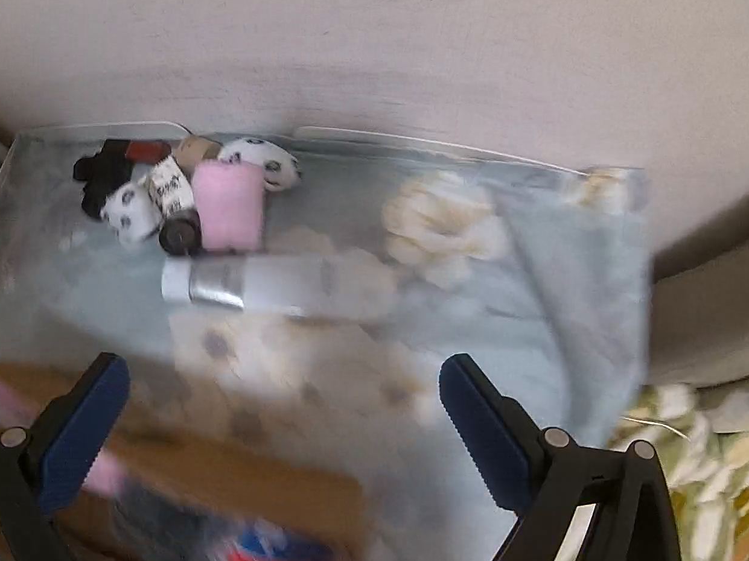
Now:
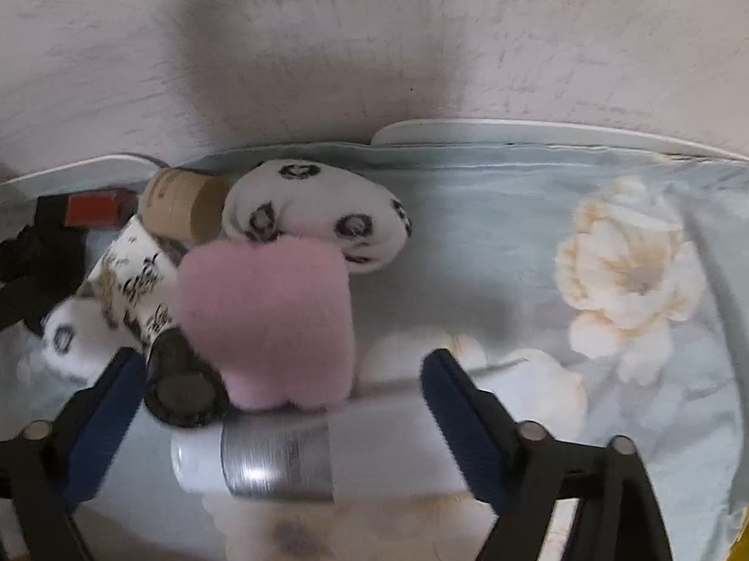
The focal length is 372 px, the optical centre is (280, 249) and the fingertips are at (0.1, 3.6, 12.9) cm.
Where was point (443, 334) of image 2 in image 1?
[314, 232]
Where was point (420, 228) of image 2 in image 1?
[312, 181]
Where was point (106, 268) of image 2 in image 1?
[149, 178]
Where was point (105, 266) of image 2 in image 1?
[149, 178]
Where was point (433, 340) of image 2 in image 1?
[308, 234]
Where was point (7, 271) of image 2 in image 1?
[82, 174]
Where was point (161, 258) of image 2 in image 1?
[182, 177]
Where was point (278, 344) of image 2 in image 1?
[226, 214]
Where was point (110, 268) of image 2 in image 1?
[152, 179]
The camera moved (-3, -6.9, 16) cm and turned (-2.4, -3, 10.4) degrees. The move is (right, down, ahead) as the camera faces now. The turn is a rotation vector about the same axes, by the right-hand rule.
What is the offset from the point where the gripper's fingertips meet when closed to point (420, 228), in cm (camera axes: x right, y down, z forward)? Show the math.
Same point in image 1: (312, 181)
Lens distortion: too large to triangulate
Depth by eye: about 15.7 cm
Right of the camera: about 6.2 cm
Down from the camera: about -0.9 cm
From the fingertips = (right, down, depth) - fingertips = (6.2, -0.9, 15.7) - (0.1, 3.6, 12.9) = (6.1, -4.5, 2.8) cm
Between the fingers? no
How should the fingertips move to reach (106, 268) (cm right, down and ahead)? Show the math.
Same point in image 1: (149, 178)
Lens distortion: too large to triangulate
Depth by eye: about 16.7 cm
Right of the camera: about -8.5 cm
Down from the camera: about 1.0 cm
From the fingertips = (right, down, depth) - fingertips = (-8.5, 1.0, 16.7) - (0.1, 3.6, 12.9) = (-8.6, -2.6, 3.8) cm
Between the fingers? no
